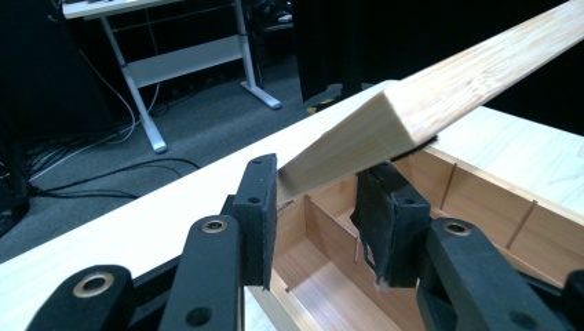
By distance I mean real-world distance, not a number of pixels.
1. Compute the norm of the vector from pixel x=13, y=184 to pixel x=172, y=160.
2.2 feet
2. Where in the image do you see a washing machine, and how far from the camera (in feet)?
I can't find the washing machine in this picture.
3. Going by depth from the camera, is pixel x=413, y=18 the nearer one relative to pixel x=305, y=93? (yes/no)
yes
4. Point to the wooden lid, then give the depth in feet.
x=441, y=104, 0.2 feet
